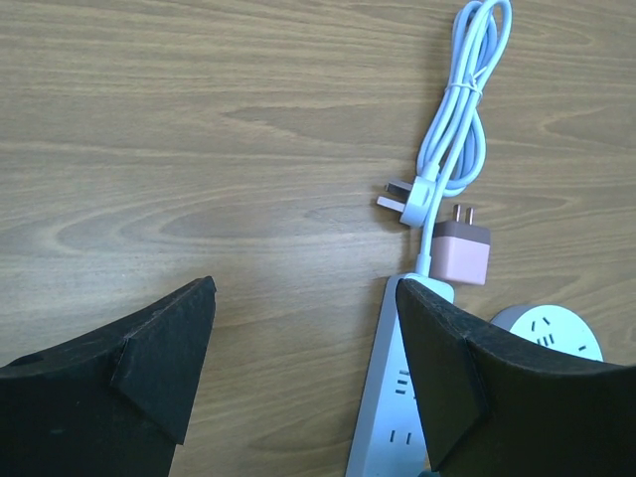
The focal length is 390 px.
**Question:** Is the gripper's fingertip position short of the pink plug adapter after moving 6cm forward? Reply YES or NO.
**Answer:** YES

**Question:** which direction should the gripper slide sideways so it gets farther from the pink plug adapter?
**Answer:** Left

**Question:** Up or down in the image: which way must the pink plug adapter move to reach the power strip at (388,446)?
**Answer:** Down

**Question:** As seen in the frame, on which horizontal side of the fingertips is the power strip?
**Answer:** Right

